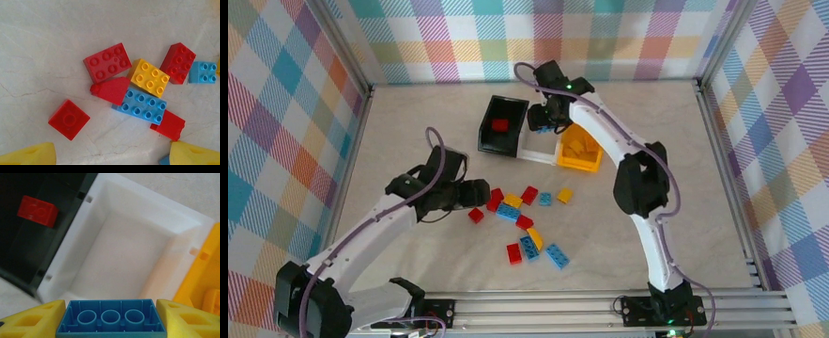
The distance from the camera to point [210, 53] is 27 centimeters.
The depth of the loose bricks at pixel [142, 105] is 21 centimeters.
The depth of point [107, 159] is 22 centimeters.
